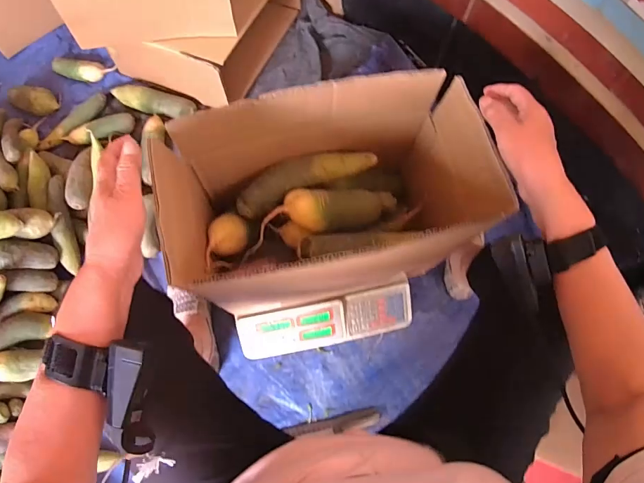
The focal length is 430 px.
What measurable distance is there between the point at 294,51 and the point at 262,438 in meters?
0.860

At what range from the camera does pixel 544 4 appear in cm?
52.5

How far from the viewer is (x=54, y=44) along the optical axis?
923mm

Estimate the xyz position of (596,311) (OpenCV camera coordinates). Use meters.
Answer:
(0.219, 0.058, 0.292)

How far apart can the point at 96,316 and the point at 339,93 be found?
1.127 feet

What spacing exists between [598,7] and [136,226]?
2.199 ft

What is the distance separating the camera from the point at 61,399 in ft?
0.884

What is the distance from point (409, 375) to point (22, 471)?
2.322 ft

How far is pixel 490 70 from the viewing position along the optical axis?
27.99 inches

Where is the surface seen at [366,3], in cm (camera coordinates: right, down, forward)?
(10.7, -53.0, 86.2)

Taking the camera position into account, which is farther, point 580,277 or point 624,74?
point 624,74

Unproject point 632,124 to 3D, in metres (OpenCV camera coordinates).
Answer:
(0.493, -0.172, 0.535)

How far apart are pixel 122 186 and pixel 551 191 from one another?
35.6cm

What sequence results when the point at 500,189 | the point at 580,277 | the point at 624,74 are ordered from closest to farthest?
the point at 580,277 < the point at 500,189 < the point at 624,74

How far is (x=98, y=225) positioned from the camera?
31.5cm

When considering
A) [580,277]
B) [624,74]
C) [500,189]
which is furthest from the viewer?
[624,74]

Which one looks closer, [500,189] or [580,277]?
[580,277]

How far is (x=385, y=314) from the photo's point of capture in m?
0.807

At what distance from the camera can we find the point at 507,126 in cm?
35.6

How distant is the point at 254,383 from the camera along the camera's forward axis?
2.598 feet

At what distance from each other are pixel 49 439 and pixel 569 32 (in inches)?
31.31

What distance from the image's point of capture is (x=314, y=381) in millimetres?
799
